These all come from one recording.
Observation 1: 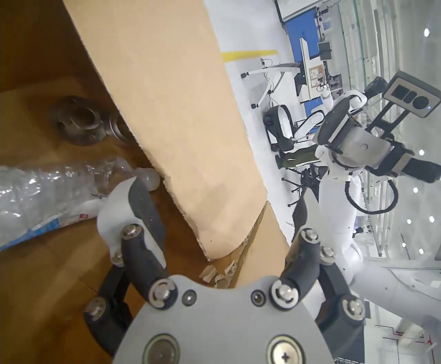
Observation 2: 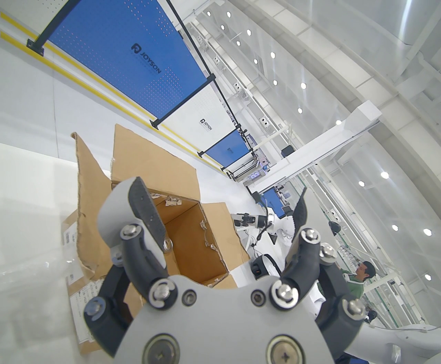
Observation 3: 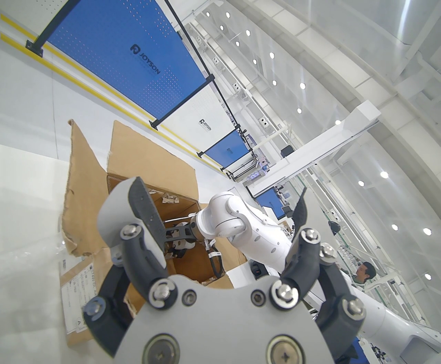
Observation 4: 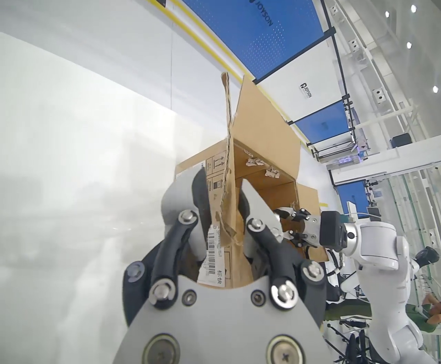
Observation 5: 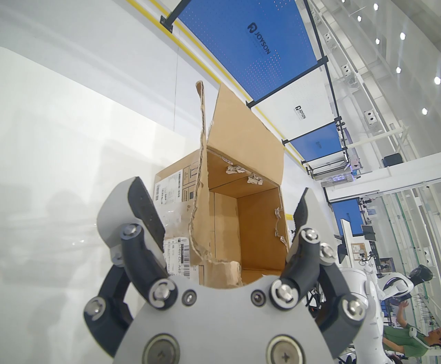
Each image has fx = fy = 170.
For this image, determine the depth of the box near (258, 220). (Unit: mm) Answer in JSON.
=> {"answer_mm": 487}
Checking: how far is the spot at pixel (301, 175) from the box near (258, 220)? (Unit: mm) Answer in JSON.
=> {"answer_mm": 4181}
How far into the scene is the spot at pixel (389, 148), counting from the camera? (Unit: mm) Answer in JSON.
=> {"answer_mm": 4835}
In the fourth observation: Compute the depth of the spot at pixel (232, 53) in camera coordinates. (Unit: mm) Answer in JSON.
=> {"answer_mm": 2002}
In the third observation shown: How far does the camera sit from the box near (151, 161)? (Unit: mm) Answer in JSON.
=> {"answer_mm": 390}
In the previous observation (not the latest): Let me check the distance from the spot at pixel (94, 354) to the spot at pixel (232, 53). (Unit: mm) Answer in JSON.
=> {"answer_mm": 2599}
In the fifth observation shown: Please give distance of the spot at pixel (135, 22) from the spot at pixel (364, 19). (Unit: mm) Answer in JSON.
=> {"answer_mm": 6705}
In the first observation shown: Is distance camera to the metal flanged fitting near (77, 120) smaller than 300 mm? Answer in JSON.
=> {"answer": true}
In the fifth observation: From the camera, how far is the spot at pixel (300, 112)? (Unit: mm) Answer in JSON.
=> {"answer_mm": 2787}
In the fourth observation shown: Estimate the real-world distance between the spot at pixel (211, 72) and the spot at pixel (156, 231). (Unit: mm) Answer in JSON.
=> {"answer_mm": 1928}
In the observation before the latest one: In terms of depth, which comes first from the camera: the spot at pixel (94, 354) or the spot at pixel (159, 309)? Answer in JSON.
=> {"answer": "spot at pixel (159, 309)"}
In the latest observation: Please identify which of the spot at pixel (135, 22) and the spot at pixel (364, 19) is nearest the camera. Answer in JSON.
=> {"answer": "spot at pixel (135, 22)"}
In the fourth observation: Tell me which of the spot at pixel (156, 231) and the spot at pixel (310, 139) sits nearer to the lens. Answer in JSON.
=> {"answer": "spot at pixel (156, 231)"}
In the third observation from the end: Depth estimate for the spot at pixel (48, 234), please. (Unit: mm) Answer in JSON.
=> {"answer_mm": 286}
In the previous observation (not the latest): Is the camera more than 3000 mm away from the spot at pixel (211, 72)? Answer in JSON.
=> {"answer": false}
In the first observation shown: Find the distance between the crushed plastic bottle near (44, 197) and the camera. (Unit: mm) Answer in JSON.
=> {"answer_mm": 150}
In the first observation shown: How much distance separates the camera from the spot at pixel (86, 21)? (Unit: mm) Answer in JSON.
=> {"answer_mm": 73}
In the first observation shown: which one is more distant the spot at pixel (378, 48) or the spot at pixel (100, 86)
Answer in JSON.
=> {"answer": "spot at pixel (378, 48)"}
